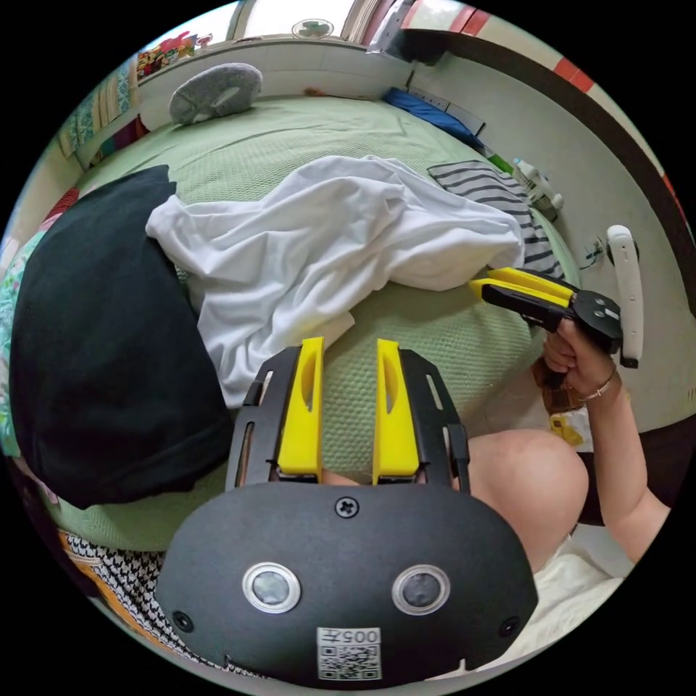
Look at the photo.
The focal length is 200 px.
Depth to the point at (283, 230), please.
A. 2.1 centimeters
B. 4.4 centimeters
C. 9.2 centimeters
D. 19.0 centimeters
D
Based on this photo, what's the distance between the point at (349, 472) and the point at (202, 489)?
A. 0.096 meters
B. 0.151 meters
B
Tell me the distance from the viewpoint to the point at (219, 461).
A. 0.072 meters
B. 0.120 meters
B
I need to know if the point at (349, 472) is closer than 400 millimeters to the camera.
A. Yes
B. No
A
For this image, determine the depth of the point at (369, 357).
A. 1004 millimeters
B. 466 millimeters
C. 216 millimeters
C
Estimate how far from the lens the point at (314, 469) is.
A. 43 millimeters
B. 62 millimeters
B
